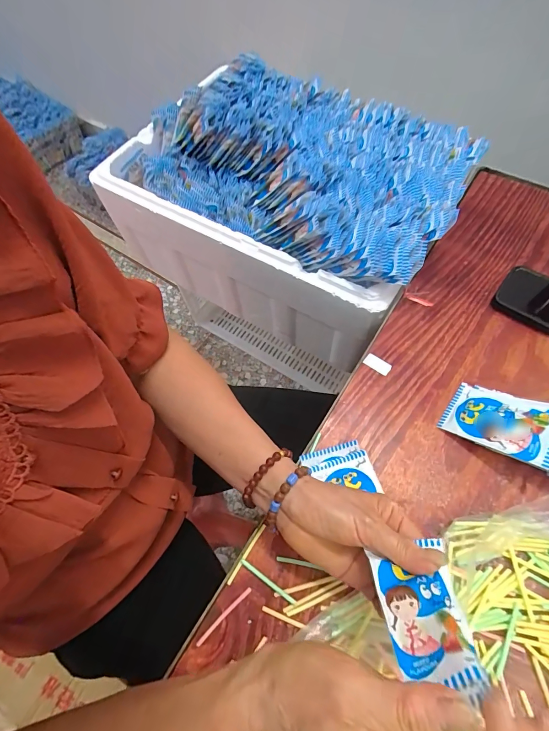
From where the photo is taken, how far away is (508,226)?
52.5 cm

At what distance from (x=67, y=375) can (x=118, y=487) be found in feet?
0.444

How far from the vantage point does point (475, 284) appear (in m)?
0.475

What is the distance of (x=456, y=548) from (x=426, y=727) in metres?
0.192

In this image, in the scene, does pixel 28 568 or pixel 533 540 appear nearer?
pixel 28 568

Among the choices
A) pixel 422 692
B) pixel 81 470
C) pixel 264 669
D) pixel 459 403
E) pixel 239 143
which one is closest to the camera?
pixel 422 692

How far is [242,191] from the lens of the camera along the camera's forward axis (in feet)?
1.990

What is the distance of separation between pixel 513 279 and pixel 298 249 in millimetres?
360

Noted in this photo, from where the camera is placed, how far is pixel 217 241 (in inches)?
20.84

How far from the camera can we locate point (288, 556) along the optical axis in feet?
1.086

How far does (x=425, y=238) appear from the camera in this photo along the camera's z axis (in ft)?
1.456

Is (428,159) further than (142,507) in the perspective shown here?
Yes

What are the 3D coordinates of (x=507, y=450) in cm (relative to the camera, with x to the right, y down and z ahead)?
(23.4, 8.5, 34.2)

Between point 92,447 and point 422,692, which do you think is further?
point 92,447

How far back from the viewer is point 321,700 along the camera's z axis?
175 mm

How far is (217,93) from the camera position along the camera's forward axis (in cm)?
60.1

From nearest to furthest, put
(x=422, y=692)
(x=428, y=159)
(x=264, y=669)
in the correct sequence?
(x=422, y=692)
(x=264, y=669)
(x=428, y=159)

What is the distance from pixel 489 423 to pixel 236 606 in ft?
1.031

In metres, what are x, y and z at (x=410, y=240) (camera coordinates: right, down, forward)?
(0.175, -0.161, 0.437)

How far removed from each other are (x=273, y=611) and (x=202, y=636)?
0.220 ft

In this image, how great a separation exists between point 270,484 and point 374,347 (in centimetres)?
23.3

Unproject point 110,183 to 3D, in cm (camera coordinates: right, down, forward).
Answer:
(-28.3, -31.4, 58.6)

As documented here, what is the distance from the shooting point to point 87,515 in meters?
0.245
